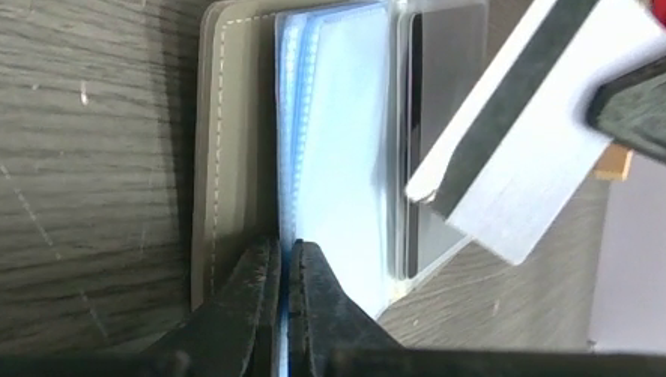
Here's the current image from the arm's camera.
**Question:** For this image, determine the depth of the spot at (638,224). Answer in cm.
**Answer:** 66 centimetres

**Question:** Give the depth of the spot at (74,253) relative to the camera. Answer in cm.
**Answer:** 11 centimetres

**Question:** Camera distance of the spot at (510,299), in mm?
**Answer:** 375 millimetres

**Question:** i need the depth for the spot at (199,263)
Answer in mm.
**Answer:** 133 millimetres

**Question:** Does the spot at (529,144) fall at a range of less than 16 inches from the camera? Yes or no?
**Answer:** Yes

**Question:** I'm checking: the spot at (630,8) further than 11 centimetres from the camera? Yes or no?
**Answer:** Yes

